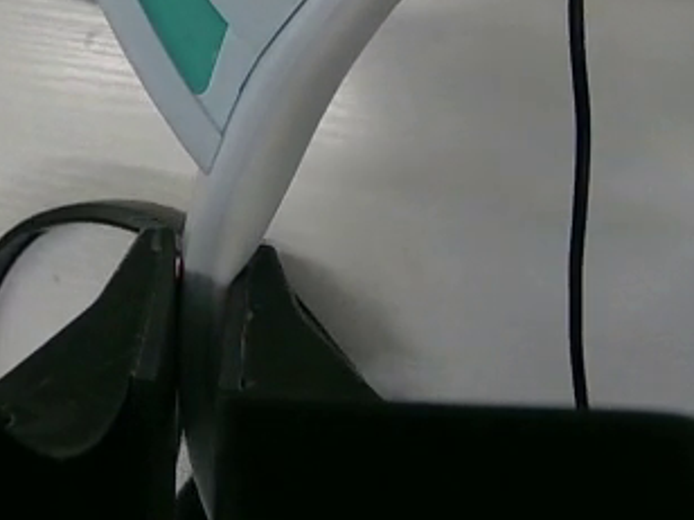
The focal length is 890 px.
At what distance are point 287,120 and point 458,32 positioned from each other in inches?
8.66

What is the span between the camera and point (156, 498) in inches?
3.30

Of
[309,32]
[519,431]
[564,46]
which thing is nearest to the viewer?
[519,431]

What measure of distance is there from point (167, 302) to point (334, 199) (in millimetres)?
228

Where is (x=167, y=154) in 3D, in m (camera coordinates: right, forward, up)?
(-0.070, 0.337, 0.041)

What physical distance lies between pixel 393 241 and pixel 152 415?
0.845 feet

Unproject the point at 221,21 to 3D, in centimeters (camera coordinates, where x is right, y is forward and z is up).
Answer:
(-1.6, 11.2, 3.1)

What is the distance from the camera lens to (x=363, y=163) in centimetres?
33.2

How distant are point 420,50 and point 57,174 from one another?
5.88 inches

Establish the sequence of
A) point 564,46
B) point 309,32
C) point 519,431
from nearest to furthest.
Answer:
point 519,431 < point 309,32 < point 564,46

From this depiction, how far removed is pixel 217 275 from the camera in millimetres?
123

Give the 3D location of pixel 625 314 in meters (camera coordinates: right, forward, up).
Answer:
(0.099, 0.334, -0.018)

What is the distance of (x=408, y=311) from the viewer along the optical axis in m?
0.340

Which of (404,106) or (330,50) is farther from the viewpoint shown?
(404,106)

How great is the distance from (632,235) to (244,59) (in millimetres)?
245

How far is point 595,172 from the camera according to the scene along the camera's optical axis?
1.071 ft

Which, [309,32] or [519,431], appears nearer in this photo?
[519,431]

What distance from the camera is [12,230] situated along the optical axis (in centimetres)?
32.3

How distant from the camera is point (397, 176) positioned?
1.089 feet

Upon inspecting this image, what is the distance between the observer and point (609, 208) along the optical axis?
328 mm

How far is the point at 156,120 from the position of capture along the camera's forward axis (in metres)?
0.335

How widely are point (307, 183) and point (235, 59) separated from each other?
221mm
